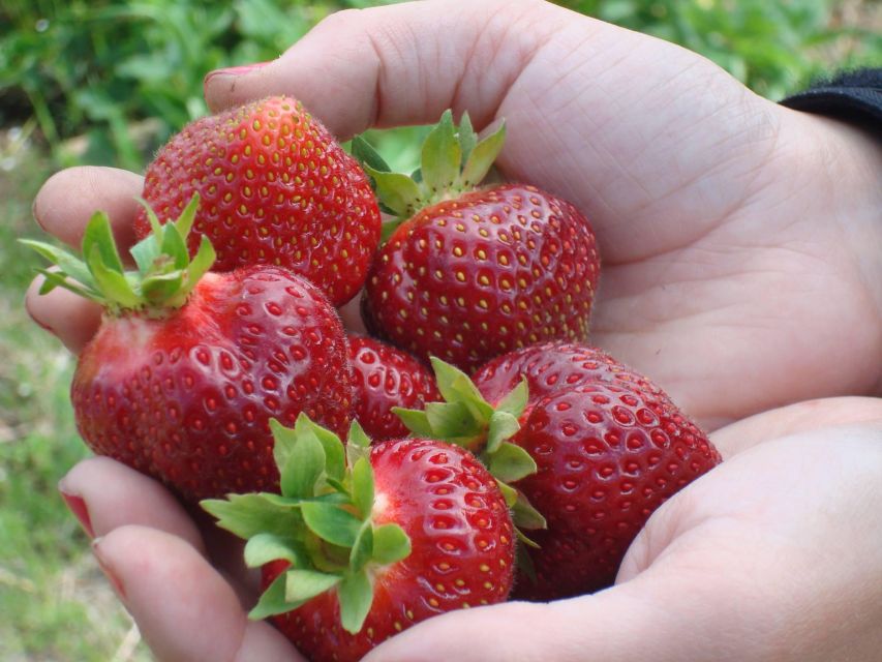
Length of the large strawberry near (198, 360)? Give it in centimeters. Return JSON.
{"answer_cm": 5.3}
